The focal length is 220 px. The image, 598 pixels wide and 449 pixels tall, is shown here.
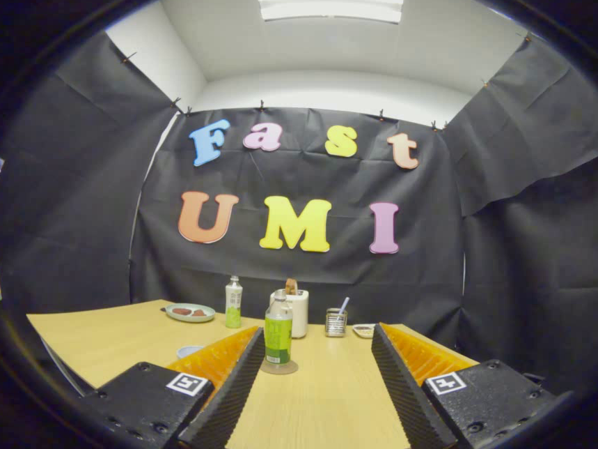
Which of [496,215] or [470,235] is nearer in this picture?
[496,215]

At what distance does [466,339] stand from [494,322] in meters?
0.20

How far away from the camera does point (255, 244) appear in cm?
105.9

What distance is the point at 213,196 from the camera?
44.48 inches

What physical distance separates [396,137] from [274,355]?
4.561ft

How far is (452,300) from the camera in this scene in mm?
855

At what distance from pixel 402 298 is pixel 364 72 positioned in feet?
6.95

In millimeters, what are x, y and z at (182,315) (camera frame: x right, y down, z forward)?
(-420, 355, 650)

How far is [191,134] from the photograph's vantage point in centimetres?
125.2

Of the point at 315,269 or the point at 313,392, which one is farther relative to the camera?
the point at 315,269

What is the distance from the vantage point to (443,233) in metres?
0.97

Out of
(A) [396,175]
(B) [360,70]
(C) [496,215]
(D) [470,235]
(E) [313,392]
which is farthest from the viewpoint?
(B) [360,70]

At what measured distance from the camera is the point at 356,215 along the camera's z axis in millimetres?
1097

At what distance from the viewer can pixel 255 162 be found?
1.18 meters

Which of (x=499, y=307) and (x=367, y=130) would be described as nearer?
(x=499, y=307)

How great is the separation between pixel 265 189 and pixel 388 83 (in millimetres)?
1570

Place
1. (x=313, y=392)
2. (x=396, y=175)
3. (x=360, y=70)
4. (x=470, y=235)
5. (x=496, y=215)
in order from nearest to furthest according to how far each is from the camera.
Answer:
1. (x=313, y=392)
2. (x=496, y=215)
3. (x=470, y=235)
4. (x=396, y=175)
5. (x=360, y=70)

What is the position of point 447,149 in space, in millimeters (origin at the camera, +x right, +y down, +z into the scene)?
(905, -559, 1100)

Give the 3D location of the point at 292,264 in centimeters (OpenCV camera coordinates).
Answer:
(-3.4, 21.4, 103.5)

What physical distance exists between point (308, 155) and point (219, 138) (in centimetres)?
57.5

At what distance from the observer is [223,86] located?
1.58 meters

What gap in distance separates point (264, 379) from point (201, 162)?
49.13 inches

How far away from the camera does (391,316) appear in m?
0.93
